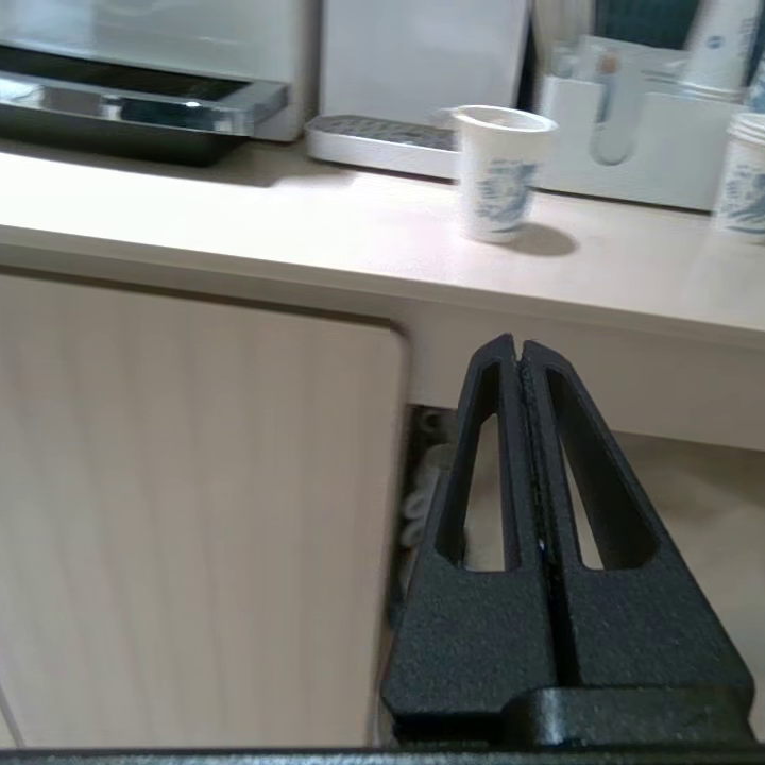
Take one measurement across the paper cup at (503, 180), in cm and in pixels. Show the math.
Actual span ≈ 10.4 cm
Opposite edges: (503, 107), (503, 241)
Apparent span = 241 - 107 = 134 px
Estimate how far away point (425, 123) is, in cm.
72.0
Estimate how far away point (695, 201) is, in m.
0.688
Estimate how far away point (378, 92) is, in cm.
70.4
